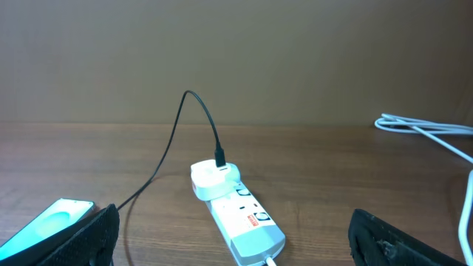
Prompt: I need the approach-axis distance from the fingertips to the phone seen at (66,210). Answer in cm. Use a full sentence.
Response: For the fingertips to be even with the phone seen at (66,210), the arm must advance 20 centimetres.

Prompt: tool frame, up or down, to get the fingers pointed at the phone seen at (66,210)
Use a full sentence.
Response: In the end effector's frame, pointing straight at the phone seen at (66,210) requires the gripper to move down.

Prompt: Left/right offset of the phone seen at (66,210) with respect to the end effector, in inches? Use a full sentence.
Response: For the fingers to line up with the phone seen at (66,210), the hand should shift 10 inches left.

